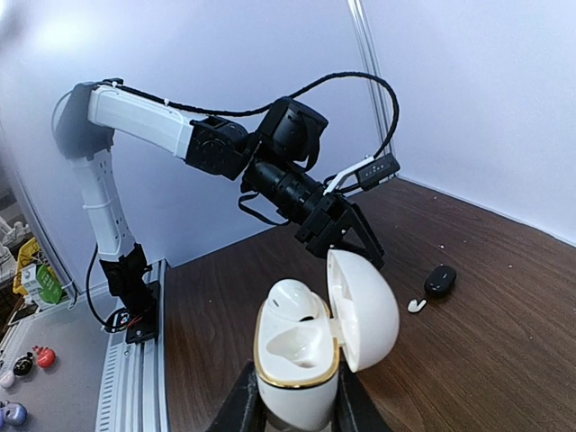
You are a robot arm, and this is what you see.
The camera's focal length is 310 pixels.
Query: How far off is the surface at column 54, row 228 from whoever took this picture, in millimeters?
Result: It's 627mm away.
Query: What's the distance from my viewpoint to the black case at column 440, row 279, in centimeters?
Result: Looks like 41.6cm.
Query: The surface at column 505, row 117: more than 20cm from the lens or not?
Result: Yes
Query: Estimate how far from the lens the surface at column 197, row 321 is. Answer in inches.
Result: About 20.0in.
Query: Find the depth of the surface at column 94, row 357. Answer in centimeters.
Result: It's about 45.5cm away.
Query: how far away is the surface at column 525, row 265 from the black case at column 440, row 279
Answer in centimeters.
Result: About 16.2cm apart.
